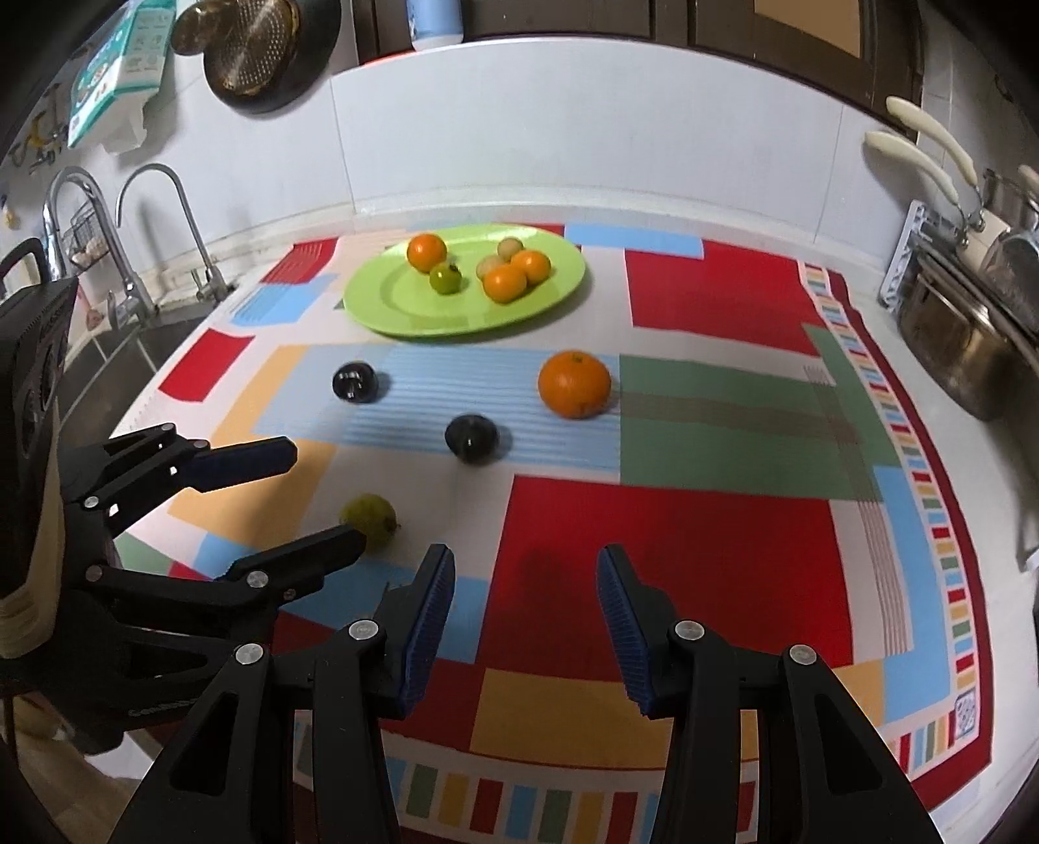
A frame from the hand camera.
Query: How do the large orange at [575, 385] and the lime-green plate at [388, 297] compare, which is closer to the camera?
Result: Comparing the large orange at [575, 385] and the lime-green plate at [388, 297], the smaller distance from the camera belongs to the large orange.
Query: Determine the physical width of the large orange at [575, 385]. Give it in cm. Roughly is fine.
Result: For the large orange at [575, 385], the width is 4 centimeters.
